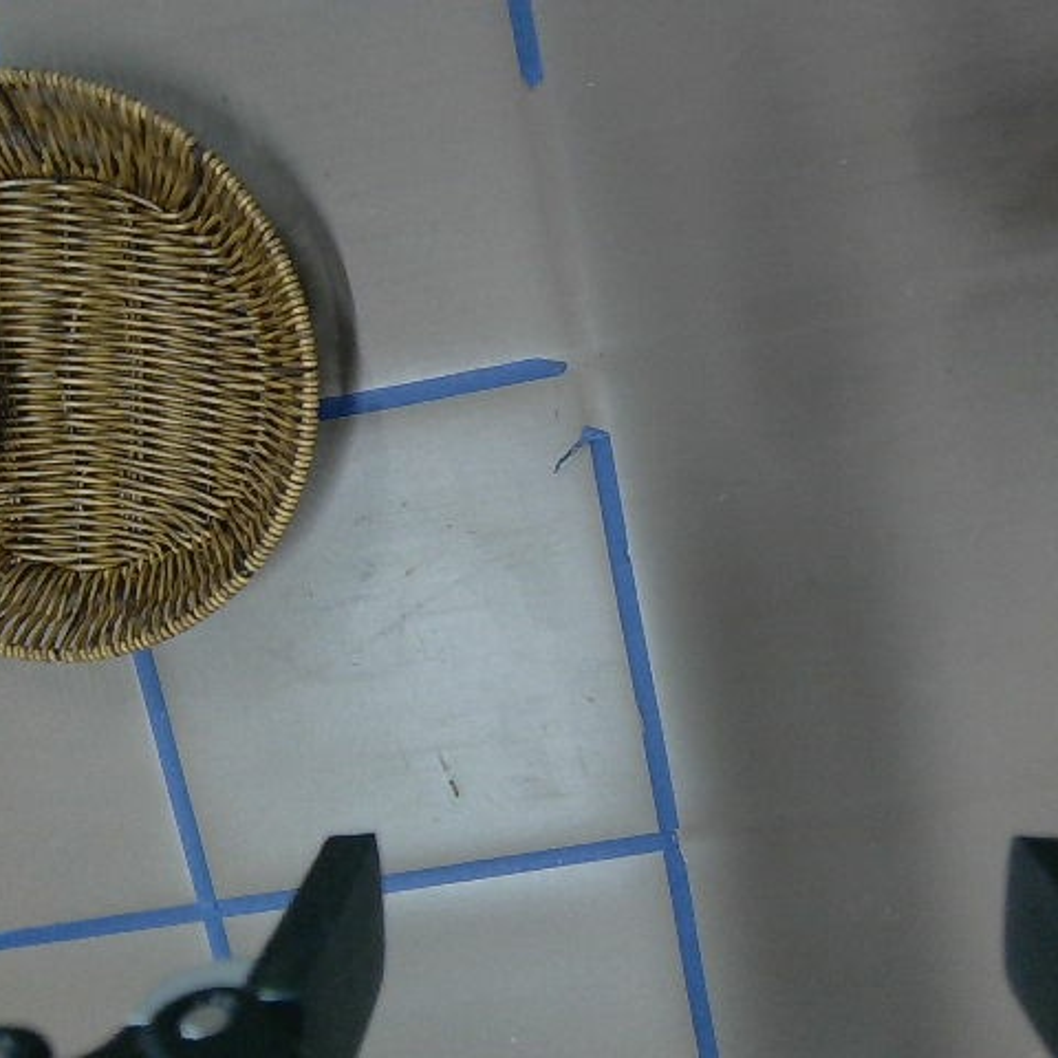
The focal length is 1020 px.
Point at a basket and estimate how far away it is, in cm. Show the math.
Pixel: (65, 236)
Opposite edges: (96, 87), (96, 657)
Size in pixels = 657 − 87 = 570 px
Physical size ≈ 24.4 cm
Distance = focal length × physical size ÷ size in pixels = 1020 × 24.4 ÷ 570 = 43.7 cm
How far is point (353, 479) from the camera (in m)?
0.470
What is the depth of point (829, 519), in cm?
46.7
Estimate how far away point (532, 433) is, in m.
0.465
